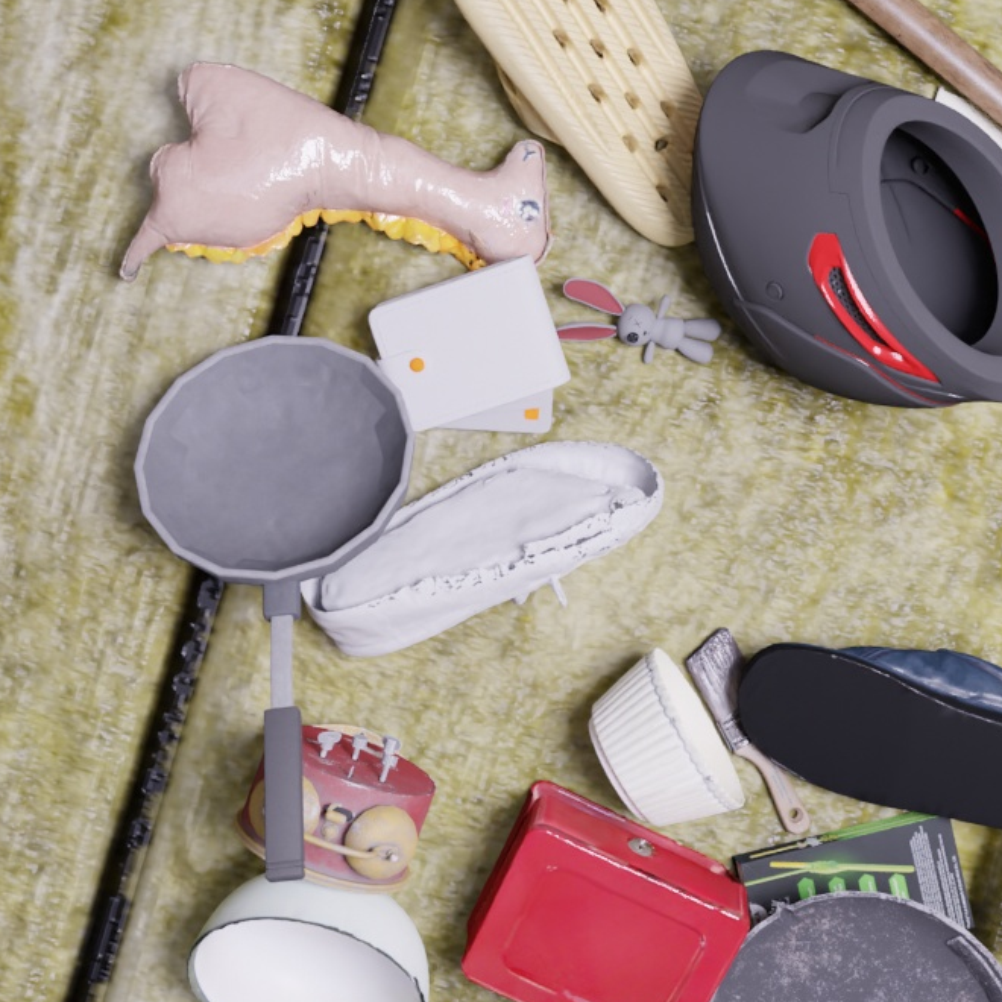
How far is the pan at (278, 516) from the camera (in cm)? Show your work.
Edges: (395, 384), (267, 874)
Real size parallel to the image plane ≈ 31.0 cm
Size in the image = √((395 − 267)² + (874 − 384)²) = 506 px
Focal length ≈ 1390 px
Distance = focal length × real size ÷ size in the image = 1390 × 31.0 ÷ 506 = 85.2 cm
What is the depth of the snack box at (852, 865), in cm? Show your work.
Edges: (731, 865), (962, 871)
Real size parallel to the image plane ≈ 15.8 cm
Size in the image = √((962 − 731)² + (871 − 865)²) = 231 px
Distance = focal length × real size ÷ size in the image = 1390 × 15.8 ÷ 231 = 95.1 cm
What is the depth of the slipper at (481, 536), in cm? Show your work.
Edges: (314, 621), (658, 474)
Real size parallel to the image plane ≈ 24.5 cm
Size in the image = √((658 − 314)² + (621 − 474)²) = 374 px
Distance = focal length × real size ÷ size in the image = 1390 × 24.5 ÷ 374 = 91.1 cm
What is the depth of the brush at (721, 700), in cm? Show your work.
Edges: (704, 640), (801, 835)
Real size parallel to the image plane ≈ 14.9 cm
Size in the image = √((801 − 704)² + (835 − 640)²) = 218 px
Distance = focal length × real size ÷ size in the image = 1390 × 14.9 ÷ 218 = 95.0 cm
